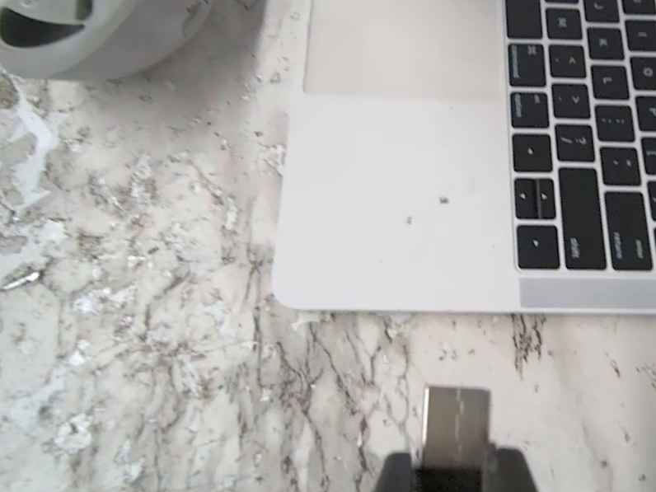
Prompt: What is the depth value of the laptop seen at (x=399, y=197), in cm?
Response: The laptop seen at (x=399, y=197) sits about 21.9 centimeters away.

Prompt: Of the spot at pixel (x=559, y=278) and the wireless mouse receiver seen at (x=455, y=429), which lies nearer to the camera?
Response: Should be the wireless mouse receiver seen at (x=455, y=429).

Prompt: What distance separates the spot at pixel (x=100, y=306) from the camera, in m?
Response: About 0.234 meters.

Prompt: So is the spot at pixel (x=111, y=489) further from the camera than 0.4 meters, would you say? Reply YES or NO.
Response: NO.

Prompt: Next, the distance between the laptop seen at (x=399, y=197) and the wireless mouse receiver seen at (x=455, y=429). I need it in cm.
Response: Somewhere around 13.2 centimeters.

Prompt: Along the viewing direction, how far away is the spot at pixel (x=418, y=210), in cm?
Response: I'd say 21.6 centimeters.

